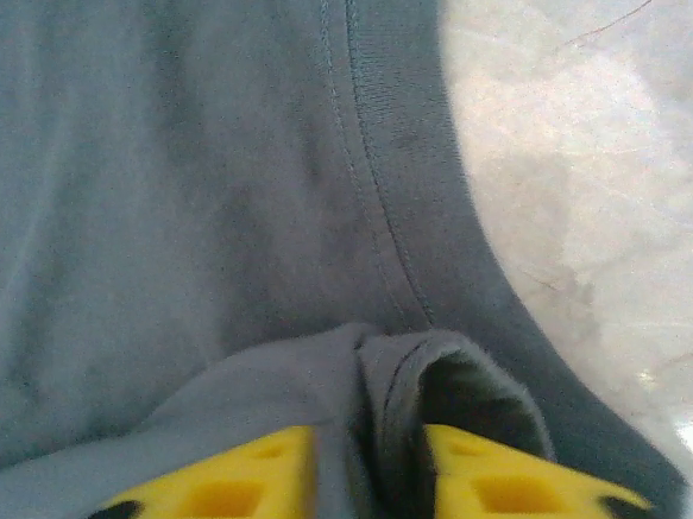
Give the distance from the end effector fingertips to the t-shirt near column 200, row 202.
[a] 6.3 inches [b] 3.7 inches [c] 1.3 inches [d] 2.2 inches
[b] 3.7 inches

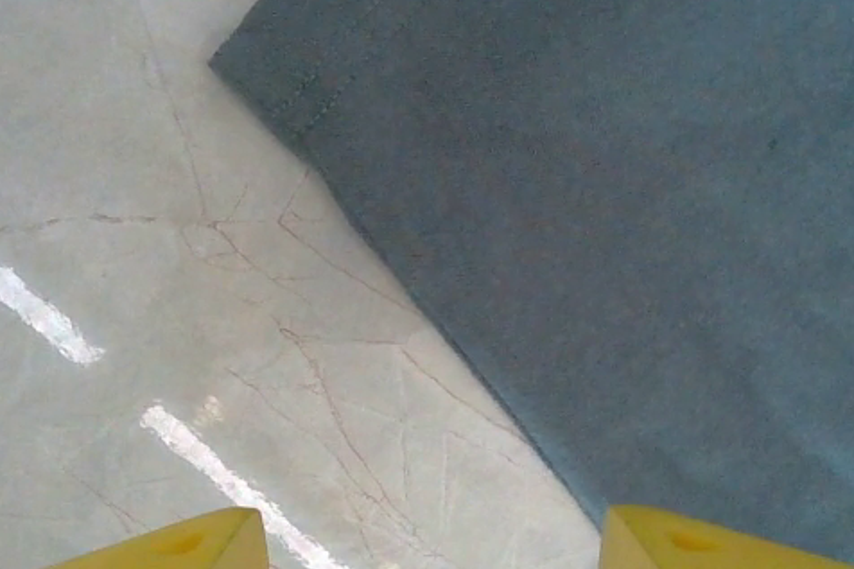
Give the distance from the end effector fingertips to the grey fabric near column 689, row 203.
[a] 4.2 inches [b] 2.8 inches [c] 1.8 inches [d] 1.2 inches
[a] 4.2 inches

